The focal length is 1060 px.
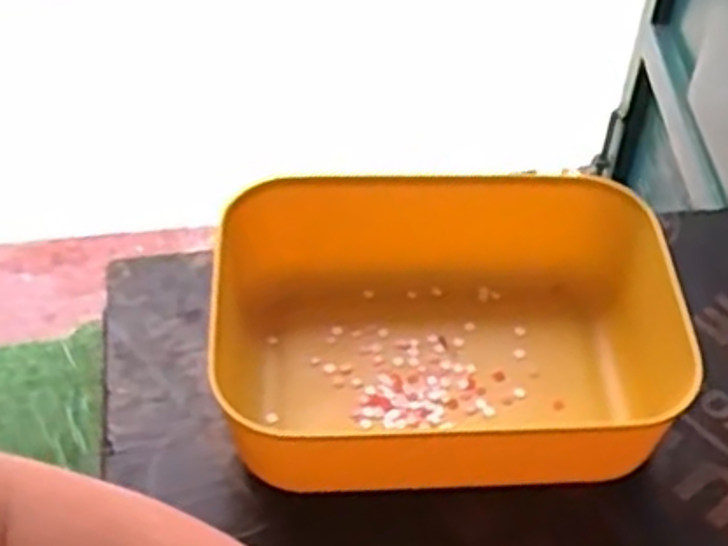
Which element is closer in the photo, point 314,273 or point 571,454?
point 571,454

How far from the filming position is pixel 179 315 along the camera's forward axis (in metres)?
0.50

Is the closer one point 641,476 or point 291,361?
point 641,476

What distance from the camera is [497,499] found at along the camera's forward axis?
1.397ft

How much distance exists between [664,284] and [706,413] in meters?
0.07

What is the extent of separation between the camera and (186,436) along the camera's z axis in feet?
1.47

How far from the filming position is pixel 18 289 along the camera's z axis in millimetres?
1692

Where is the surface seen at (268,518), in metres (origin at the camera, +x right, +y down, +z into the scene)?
(-0.038, 0.098, 0.422)

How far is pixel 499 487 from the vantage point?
0.43 metres

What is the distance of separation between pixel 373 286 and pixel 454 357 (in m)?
0.06

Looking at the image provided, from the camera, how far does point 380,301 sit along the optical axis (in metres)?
0.51

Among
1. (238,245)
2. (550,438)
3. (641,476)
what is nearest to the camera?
(550,438)

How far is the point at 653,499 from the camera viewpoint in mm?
427

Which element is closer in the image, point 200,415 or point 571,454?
point 571,454

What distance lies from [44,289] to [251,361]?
50.80 inches

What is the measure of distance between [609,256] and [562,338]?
44mm

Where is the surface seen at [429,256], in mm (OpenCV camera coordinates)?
(31, -7, 498)

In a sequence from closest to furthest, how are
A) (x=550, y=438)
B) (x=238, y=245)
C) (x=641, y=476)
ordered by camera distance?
(x=550, y=438) < (x=641, y=476) < (x=238, y=245)

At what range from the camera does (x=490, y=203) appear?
0.49 metres

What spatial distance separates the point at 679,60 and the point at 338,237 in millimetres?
918

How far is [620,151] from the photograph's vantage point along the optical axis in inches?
58.63

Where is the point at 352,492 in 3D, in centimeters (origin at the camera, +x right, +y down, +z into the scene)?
(-0.4, 8.8, 42.3)
